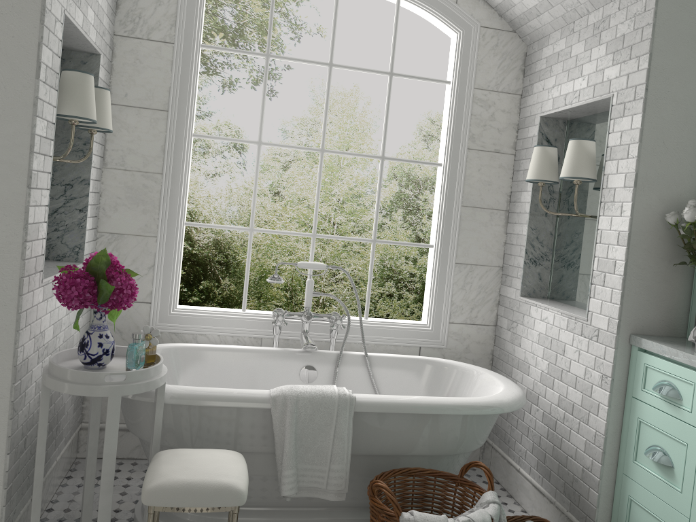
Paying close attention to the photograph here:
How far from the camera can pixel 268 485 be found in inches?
107

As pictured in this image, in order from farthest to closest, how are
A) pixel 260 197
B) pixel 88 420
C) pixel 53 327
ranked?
pixel 260 197 > pixel 88 420 > pixel 53 327

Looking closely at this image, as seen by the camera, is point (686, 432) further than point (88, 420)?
No

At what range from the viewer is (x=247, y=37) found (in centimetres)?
847

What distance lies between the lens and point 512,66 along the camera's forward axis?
3845 millimetres

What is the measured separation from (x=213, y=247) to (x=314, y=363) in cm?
544

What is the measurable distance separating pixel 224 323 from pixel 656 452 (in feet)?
7.61

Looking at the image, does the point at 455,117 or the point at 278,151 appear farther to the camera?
the point at 278,151

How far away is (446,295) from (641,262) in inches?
52.6

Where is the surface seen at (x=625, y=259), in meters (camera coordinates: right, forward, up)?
(1.25, 2.72, -0.11)

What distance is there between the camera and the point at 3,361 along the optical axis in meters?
2.25

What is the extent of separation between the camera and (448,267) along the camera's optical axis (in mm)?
3835

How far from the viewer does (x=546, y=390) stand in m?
3.27

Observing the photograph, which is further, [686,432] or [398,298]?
[398,298]

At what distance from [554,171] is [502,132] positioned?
0.59 metres

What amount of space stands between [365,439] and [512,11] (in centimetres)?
265

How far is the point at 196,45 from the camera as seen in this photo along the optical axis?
3.47 m

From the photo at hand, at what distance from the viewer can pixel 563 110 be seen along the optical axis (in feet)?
11.0

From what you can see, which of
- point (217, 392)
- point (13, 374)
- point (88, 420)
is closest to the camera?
point (13, 374)

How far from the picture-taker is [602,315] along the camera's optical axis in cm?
285

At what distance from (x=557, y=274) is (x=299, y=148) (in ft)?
5.65

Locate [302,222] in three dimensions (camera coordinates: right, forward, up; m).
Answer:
(-0.66, 8.77, 0.19)

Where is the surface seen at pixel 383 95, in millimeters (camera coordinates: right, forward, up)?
(527, 8888, 2069)
